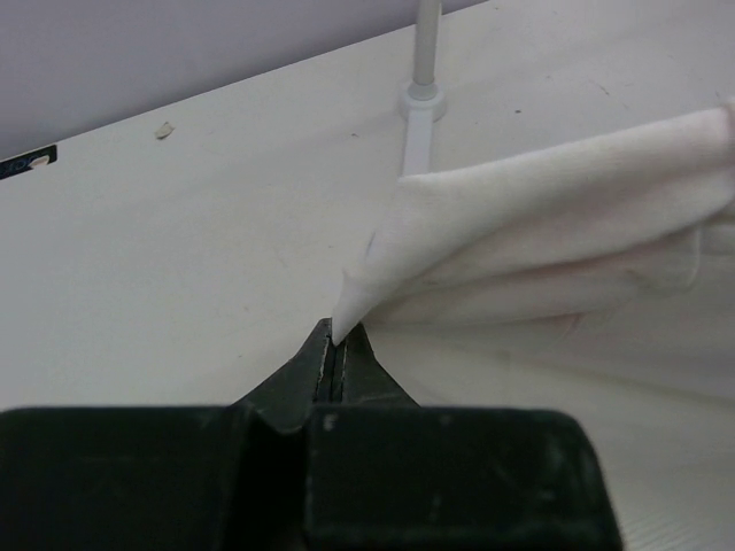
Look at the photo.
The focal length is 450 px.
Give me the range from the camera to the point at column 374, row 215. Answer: 20.4 inches
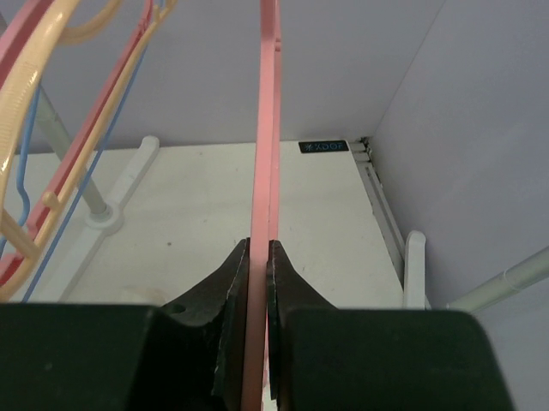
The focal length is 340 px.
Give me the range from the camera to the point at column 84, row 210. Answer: 23.2 inches
